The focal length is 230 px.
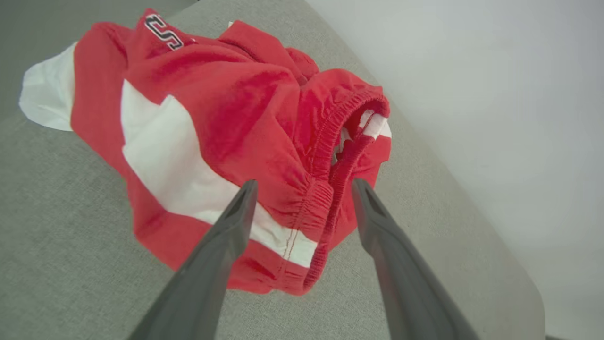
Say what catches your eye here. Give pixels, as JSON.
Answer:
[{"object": "garment", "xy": [212, 95]}]

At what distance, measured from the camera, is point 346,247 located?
266 mm

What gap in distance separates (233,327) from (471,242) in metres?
0.427

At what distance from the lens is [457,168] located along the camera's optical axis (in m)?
0.556

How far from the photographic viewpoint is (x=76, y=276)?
0.161m

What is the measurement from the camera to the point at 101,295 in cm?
16.5

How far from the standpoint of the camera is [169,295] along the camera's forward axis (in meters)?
0.059

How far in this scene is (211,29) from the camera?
0.260 m

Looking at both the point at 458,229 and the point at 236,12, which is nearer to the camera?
the point at 236,12

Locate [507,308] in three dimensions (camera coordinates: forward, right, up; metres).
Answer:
(0.434, 0.414, -0.256)

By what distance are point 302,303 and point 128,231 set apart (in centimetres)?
17.2

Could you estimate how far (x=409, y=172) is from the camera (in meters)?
0.357

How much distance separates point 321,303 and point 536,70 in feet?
1.713

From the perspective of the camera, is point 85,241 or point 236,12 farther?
point 236,12

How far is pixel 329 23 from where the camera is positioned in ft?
1.494

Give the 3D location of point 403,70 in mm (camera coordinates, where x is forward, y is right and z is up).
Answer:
(473, 213, 232)

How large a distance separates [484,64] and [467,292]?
40.3cm
